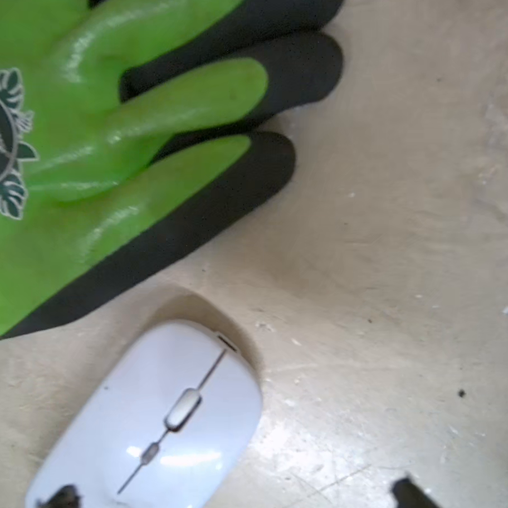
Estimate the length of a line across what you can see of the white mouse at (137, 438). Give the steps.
Actual size ≈ 5.5 cm
Edges: (88, 400), (211, 495)
Size in pixels = √((211 - 88)² + (495 - 400)²) = 155 px
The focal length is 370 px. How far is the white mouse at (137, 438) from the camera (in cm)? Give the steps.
Depth = focal length × actual size / size in pixels = 370 × 5.5 / 155 = 13.1 cm
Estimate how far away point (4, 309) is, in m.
0.13
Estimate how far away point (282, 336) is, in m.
0.15
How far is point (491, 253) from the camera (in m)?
0.14
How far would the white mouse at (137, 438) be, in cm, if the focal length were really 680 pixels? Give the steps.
Depth = focal length × actual size / size in pixels = 680 × 5.5 / 155 = 24.1 cm
